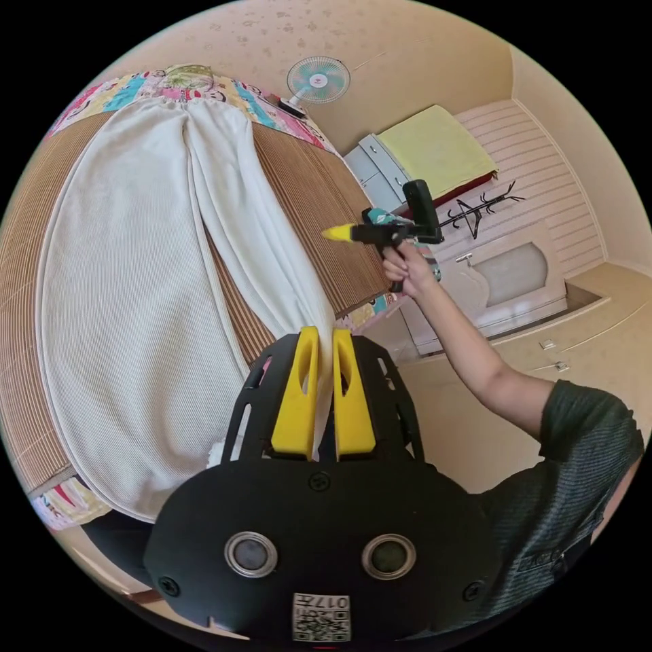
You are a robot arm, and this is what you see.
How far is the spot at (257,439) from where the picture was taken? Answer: The spot at (257,439) sits about 6.1 cm away.
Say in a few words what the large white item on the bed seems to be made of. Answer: Soft ribbed fabric
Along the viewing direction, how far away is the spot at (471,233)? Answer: I'd estimate 155.8 cm.
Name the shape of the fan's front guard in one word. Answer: Round
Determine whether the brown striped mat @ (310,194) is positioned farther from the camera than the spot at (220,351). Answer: Yes
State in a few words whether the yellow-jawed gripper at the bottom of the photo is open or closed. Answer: Slightly open
